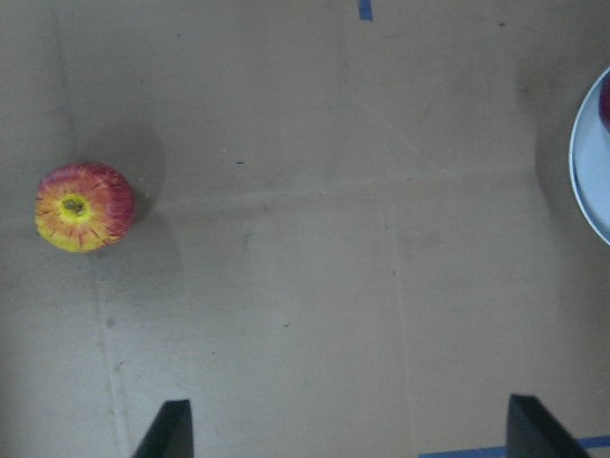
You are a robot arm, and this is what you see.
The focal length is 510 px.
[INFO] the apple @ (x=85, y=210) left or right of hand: left
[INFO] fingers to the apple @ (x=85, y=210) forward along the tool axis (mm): 219
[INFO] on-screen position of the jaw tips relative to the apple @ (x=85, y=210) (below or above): below
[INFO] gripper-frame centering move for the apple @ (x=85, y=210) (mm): 175 to the left, then 49 up
